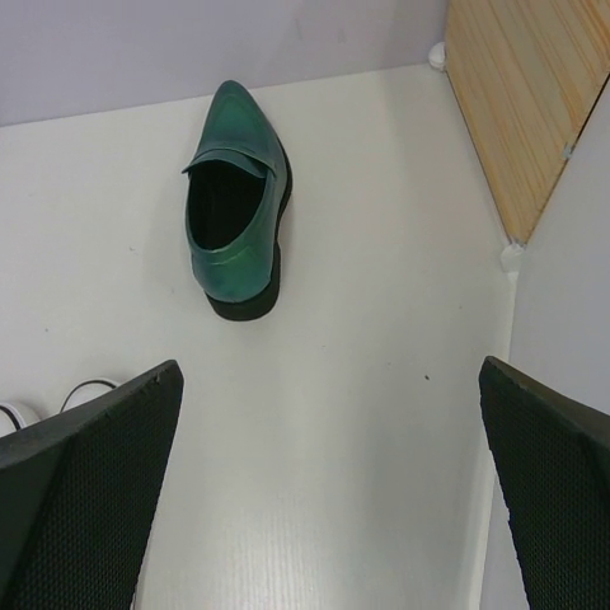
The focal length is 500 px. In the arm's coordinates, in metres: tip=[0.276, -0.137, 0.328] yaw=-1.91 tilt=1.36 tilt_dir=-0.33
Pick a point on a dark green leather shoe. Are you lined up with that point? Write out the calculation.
Dark green leather shoe: pixel (239, 172)
Going straight down, the gripper lands at: (350, 498)
Offset right in the image: about -0.106 m
Offset up in the image: about 0.305 m
Image right, in the arm's axes = (cos(yaw), sin(yaw)) = (cos(-1.91), sin(-1.91)) = (-0.333, -0.943)
Image up, in the arm's axes = (-sin(yaw), cos(yaw)) = (0.943, -0.333)
Move = offset right * image right + offset up * image up = -0.106 * (-0.333, -0.943) + 0.305 * (0.943, -0.333) = (0.323, -0.002) m
Goal = tip + move = (0.276, -0.137) + (0.323, -0.002) = (0.599, -0.139) m
Length of the move = sqrt(0.323^2 + (-0.002)^2) = 0.323 m
Lined up (within 0.02 m)? 0.323 >= 0.02, so no
